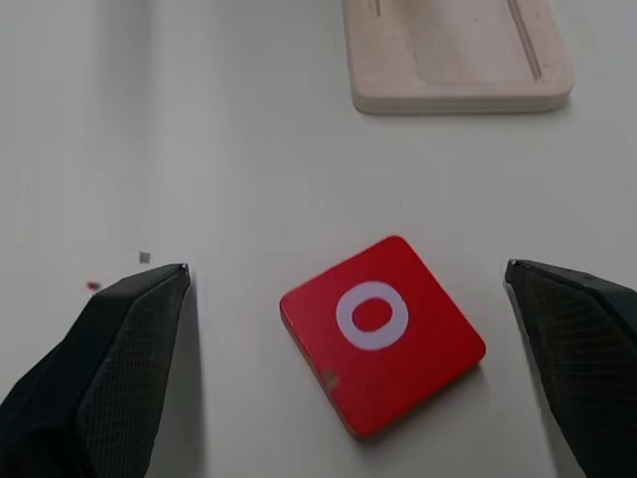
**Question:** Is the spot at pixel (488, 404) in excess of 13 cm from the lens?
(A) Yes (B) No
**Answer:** (B)

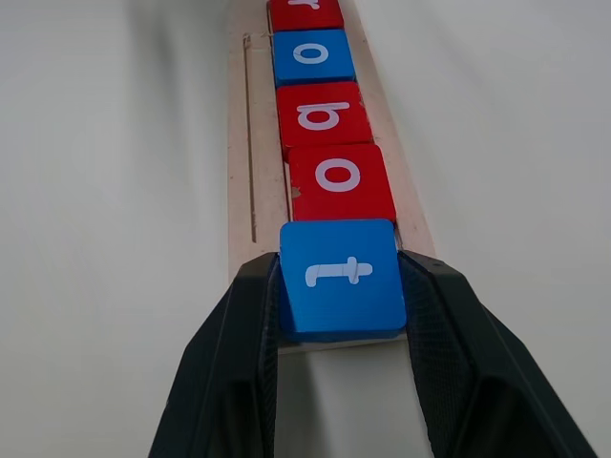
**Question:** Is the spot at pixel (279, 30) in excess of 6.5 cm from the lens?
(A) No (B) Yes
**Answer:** (B)

